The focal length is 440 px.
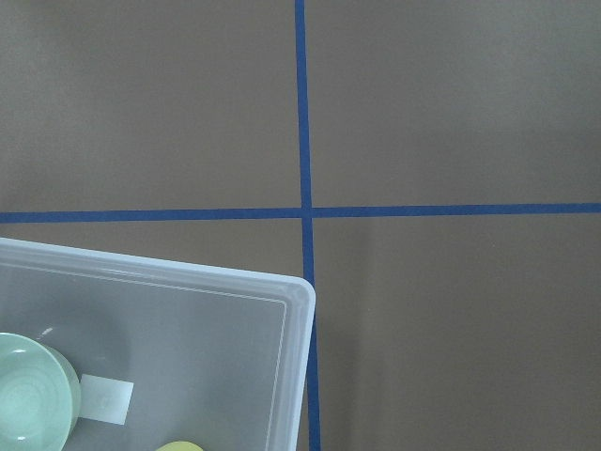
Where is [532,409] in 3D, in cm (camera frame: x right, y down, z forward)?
(21.0, 16.4, 39.4)

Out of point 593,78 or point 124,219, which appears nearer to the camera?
point 124,219

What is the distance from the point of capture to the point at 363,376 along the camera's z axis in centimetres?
39.0

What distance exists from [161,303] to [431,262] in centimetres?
25.2

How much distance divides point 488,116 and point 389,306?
0.22m

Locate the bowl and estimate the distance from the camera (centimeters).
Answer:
[33, 400], 37.1 centimeters

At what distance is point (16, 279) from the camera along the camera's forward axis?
388 mm

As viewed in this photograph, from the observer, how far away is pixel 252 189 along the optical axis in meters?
0.42

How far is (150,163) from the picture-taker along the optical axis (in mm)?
414

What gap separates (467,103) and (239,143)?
233 millimetres

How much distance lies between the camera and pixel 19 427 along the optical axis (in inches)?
14.42

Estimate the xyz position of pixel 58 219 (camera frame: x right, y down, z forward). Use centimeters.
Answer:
(-22.2, -0.8, 40.0)

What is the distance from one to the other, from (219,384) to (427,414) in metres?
0.19

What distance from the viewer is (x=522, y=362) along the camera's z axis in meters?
0.40

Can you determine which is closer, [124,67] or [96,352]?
[96,352]

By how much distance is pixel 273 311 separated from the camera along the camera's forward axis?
395 mm

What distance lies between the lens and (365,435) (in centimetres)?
38.1
